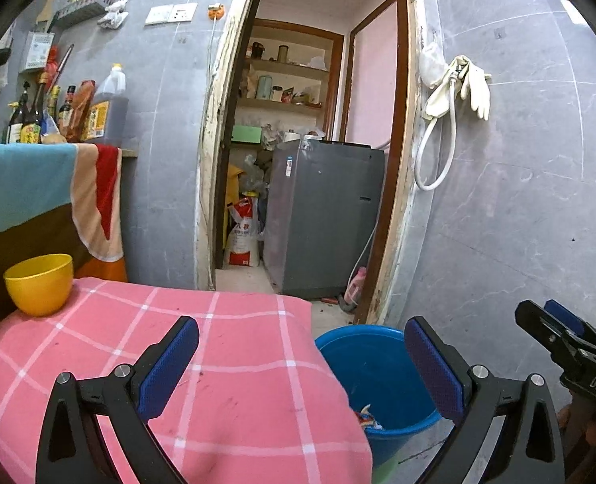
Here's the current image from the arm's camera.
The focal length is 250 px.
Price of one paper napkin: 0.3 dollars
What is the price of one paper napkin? 0.3 dollars
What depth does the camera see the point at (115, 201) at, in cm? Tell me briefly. Close to 47.9 cm.
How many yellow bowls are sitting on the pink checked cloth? One bowl
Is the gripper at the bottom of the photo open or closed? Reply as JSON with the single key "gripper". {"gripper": "open"}
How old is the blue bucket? The photo can't show how old the bucket is, so I can't tell.
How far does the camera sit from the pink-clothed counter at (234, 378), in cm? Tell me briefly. Depth: 22.0 cm.
